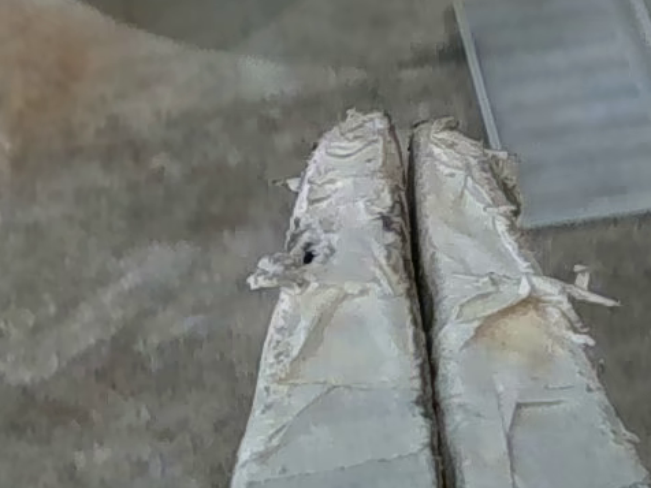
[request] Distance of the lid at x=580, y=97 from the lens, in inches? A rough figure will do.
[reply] about 32 inches
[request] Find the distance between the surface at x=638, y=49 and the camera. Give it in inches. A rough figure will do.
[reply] about 33 inches
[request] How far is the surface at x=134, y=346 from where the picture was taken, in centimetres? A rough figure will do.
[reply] about 74 centimetres
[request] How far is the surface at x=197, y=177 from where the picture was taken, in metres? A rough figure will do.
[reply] about 0.81 metres
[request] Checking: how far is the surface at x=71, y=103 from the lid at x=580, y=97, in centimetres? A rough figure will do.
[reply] about 49 centimetres
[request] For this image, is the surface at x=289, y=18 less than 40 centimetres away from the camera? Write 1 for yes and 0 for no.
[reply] 0
